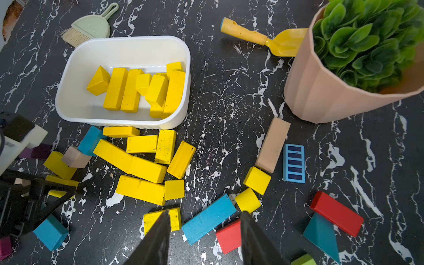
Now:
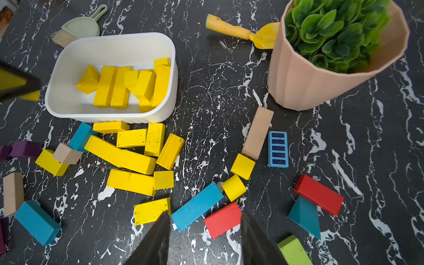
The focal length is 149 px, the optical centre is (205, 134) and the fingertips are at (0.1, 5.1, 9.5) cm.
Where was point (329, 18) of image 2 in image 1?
[363, 32]
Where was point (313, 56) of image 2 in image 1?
[342, 71]
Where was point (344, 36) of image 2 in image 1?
[377, 51]
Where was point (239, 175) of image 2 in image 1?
[253, 189]
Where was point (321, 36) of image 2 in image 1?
[351, 51]
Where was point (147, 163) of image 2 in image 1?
[158, 171]
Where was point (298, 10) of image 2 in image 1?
[328, 21]
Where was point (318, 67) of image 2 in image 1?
[347, 83]
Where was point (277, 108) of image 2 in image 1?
[294, 119]
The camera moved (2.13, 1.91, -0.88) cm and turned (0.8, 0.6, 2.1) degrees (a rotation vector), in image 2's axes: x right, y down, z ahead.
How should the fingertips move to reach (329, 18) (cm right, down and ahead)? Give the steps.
In image 1: (363, 32)
Lens distortion: small
Without the rotation = (363, 32) rotated by (-0.8, -0.6, -2.1) degrees = (355, 31)
Disparity in x = 355 - 329 = 26 px
Pixels from centre = 355 - 205 = 150 px
Depth = (focal length · move right - pixels from centre · move ahead) / disparity = (149 · 2.13 - 150 · (-0.88)) / 26 = (317.37 - (-132)) / 26 = 449.37 / 26 = 17.3 cm
Right of the camera ≈ 14.4 cm
Down from the camera ≈ -12.6 cm
Offset = (right, down, depth) - fingertips = (14.4, -12.6, 17.3) - (0.1, 5.1, 9.5) = (14.3, -17.7, 7.8) cm
If I closed now, would that point be between the fingertips? no
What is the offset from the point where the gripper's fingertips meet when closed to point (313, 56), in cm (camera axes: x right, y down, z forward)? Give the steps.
In image 1: (342, 71)
Lens distortion: small
Without the rotation = (342, 71) rotated by (-0.8, -0.6, -2.1) degrees = (336, 69)
Disparity in x = 336 - 313 = 23 px
Pixels from centre = 336 - 205 = 131 px
Depth = (focal length · move right - pixels from centre · move ahead) / disparity = (149 · 2.13 - 131 · (-0.88)) / 23 = (317.37 - (-115.28)) / 23 = 432.65 / 23 = 18.8 cm
Right of the camera ≈ 13.7 cm
Down from the camera ≈ -9.2 cm
Offset = (right, down, depth) - fingertips = (13.7, -9.2, 18.8) - (0.1, 5.1, 9.5) = (13.6, -14.3, 9.3) cm
If I closed now, would that point be between the fingertips? no
